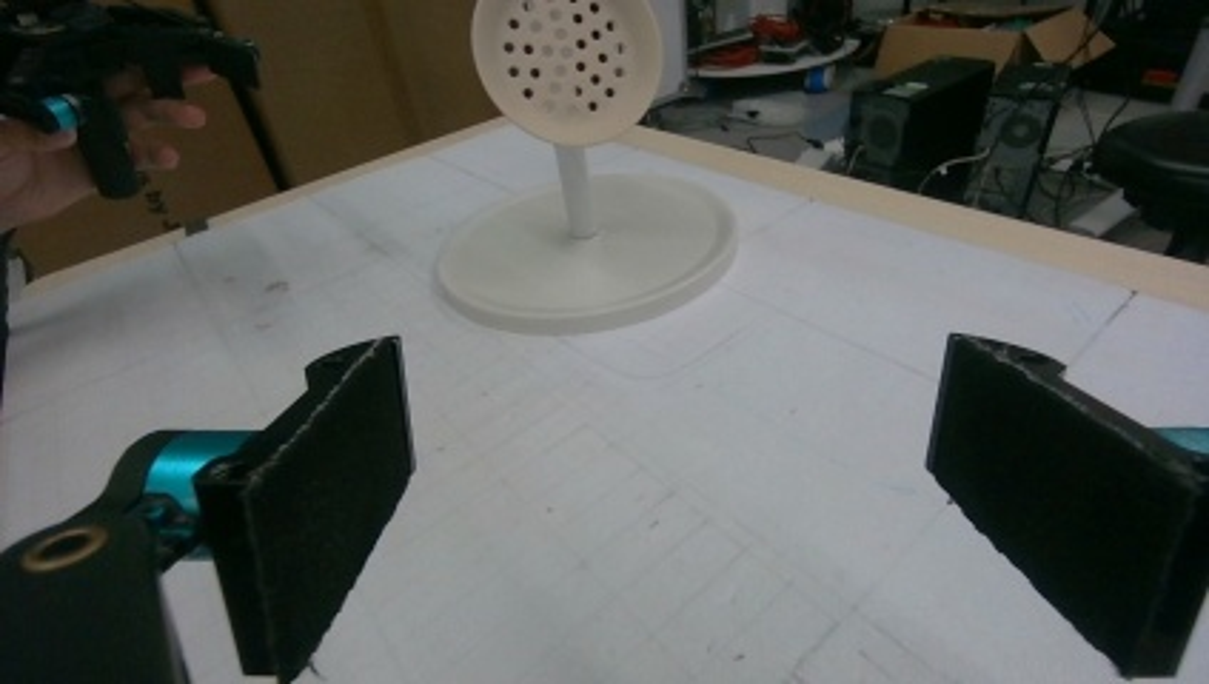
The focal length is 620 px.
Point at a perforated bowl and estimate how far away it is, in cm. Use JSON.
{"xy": [568, 52], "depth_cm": 33.8}
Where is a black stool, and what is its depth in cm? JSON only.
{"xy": [1153, 152], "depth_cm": 91.0}
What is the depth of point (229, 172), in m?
1.66
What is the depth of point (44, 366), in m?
0.41
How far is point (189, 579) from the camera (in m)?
0.25
